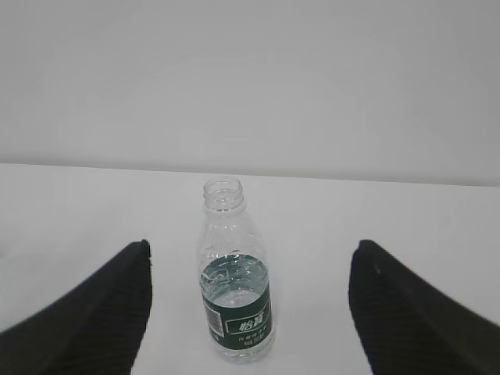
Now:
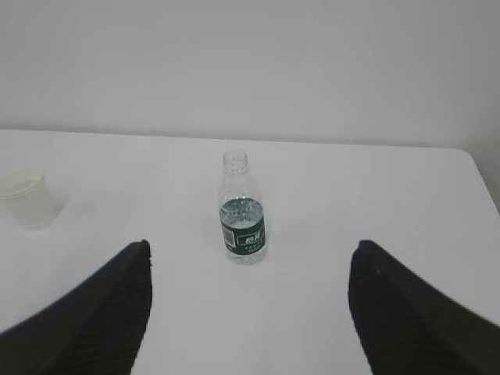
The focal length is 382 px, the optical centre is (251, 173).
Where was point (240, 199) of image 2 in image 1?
[231, 258]
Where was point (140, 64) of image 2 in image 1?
[114, 83]
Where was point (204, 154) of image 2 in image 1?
[192, 195]
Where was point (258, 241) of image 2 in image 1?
[261, 328]
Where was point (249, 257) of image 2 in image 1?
[246, 353]
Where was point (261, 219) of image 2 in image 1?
[265, 290]
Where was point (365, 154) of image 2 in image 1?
[404, 196]
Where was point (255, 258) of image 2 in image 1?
[256, 354]
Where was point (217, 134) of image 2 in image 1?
[211, 172]
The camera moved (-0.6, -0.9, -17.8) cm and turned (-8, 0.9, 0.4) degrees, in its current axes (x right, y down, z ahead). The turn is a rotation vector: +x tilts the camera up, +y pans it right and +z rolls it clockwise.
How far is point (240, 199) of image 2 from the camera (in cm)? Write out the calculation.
Same point in image 1: (231, 258)
Lens distortion: small
Without the rotation = (231, 258) rotated by (8, -0.9, -0.4) degrees = (226, 204)
Parallax in x = 226 - 240 = -14 px
Pixels from centre = 226 - 251 = -25 px
Depth = (focal length · move right - pixels from centre · move ahead) / parallax = (382 · (-0.6) - (-25) · (-17.8)) / (-14) = (-229.2 - 445) / (-14) = -674.2 / (-14) = 48.2 cm
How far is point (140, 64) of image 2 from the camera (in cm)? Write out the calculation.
Same point in image 1: (114, 83)
Lens distortion: small
Without the rotation = (114, 83) rotated by (8, -0.9, -0.4) degrees = (100, 25)
Parallax in x = 100 - 140 = -40 px
Pixels from centre = 100 - 251 = -151 px
Depth = (focal length · move right - pixels from centre · move ahead) / parallax = (382 · (-0.6) - (-151) · (-17.8)) / (-40) = (-229.2 - 2687.8) / (-40) = -2917 / (-40) = 72.9 cm
